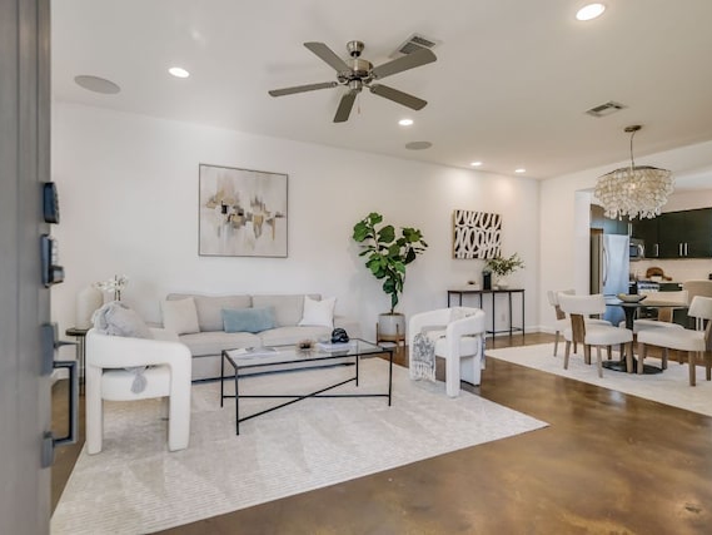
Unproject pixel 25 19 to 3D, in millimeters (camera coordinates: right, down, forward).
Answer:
(-673, -505, 799)

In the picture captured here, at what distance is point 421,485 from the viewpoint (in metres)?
2.15

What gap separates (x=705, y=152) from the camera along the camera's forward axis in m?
5.07

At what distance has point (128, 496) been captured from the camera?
2.02 metres

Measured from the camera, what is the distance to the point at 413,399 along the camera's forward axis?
11.4ft

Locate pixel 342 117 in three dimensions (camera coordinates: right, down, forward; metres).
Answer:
(-0.12, -1.31, 3.42)

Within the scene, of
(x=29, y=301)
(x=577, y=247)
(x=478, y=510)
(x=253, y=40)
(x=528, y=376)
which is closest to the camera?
(x=29, y=301)

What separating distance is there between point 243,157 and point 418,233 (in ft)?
8.28

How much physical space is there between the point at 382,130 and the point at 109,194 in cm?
318

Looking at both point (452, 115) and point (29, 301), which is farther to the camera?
point (452, 115)

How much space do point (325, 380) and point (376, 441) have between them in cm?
147

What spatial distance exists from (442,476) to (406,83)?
3.15 m

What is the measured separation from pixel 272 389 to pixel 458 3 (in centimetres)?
345

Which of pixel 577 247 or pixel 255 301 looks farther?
pixel 577 247

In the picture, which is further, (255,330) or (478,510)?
(255,330)

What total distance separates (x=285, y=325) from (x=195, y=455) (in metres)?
2.34

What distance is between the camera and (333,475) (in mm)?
2240

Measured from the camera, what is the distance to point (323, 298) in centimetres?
519

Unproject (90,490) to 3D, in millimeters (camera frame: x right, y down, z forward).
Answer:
(-1399, 1174, 2068)

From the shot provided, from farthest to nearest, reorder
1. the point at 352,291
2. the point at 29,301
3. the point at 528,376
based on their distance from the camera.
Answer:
the point at 352,291 → the point at 528,376 → the point at 29,301

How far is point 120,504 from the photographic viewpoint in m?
1.95

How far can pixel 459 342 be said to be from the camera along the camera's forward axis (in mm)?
3644

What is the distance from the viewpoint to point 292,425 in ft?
9.56
